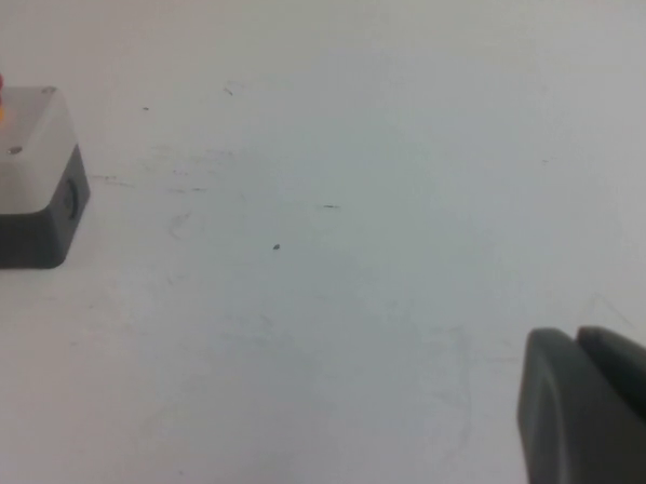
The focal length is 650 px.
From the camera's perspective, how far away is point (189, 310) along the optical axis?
30.1 centimetres

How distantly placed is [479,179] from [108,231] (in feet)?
0.686

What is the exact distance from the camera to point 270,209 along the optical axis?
1.180 ft

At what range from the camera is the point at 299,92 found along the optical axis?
461 mm

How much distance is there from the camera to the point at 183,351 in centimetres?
28.2

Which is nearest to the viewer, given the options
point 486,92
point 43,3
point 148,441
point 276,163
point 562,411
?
point 562,411

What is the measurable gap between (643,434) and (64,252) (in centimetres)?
30.4

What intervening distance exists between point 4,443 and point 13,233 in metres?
0.107

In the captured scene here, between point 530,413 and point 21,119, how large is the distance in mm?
278

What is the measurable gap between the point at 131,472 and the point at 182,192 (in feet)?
0.572

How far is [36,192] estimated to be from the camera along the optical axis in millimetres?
302

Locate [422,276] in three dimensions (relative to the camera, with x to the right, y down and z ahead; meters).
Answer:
(0.049, 0.017, 0.319)

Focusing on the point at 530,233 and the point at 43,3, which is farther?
the point at 43,3

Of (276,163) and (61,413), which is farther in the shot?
(276,163)

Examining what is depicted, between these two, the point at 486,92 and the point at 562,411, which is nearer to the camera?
the point at 562,411

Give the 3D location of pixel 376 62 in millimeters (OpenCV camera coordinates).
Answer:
(40, -136, 498)

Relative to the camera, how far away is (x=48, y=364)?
0.906 feet

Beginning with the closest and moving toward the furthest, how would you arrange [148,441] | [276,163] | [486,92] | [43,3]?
[148,441] < [276,163] < [486,92] < [43,3]

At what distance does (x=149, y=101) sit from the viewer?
0.447 meters

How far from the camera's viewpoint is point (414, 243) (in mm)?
338

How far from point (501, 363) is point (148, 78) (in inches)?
12.83

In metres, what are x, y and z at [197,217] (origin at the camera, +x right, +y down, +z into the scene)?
(-0.068, -0.013, 0.353)

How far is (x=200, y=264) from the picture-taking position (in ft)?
1.066
